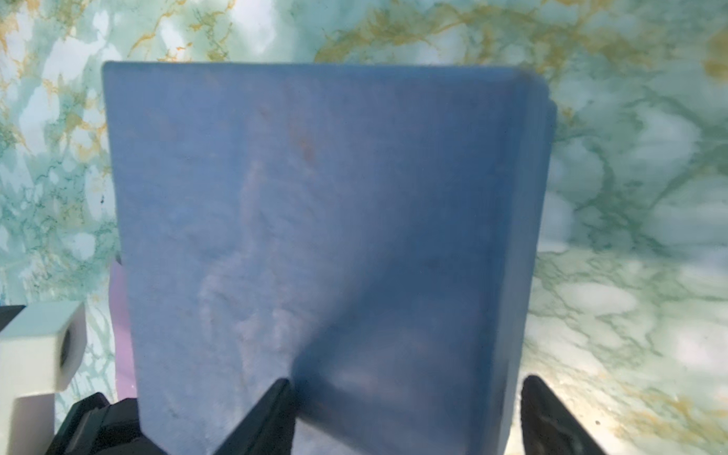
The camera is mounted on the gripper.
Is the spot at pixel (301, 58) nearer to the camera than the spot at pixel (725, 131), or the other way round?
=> spot at pixel (725, 131)
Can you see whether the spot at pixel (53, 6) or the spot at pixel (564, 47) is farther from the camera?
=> spot at pixel (53, 6)
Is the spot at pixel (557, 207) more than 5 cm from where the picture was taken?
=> yes
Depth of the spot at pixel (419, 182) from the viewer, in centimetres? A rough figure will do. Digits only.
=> 6
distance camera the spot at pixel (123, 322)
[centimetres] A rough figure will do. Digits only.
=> 33
